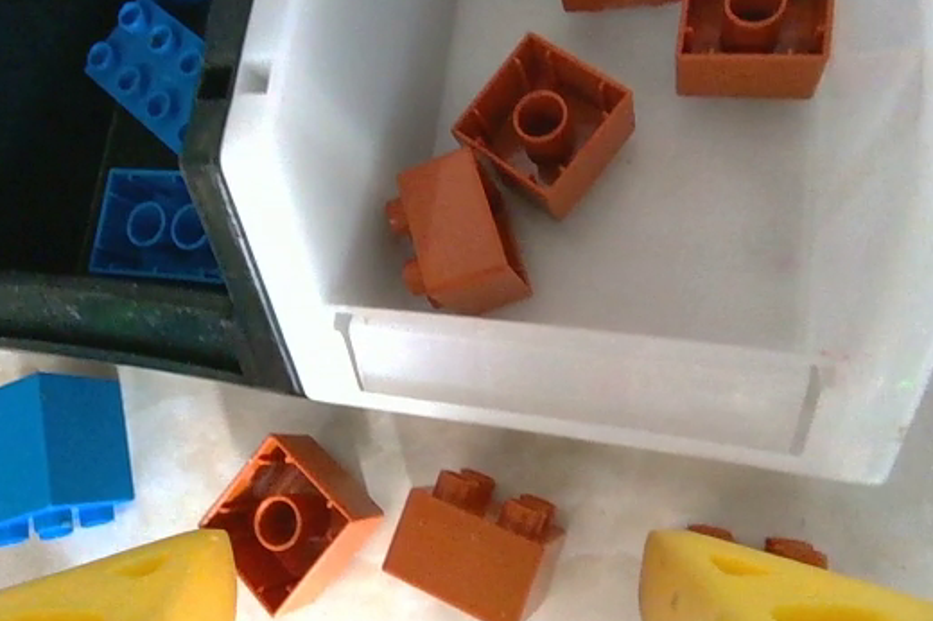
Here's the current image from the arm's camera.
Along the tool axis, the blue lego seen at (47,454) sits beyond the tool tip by 85mm.
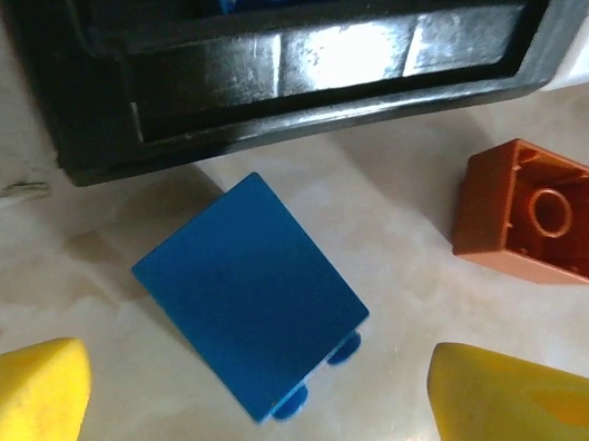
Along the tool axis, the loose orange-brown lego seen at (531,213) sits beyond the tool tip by 33mm.
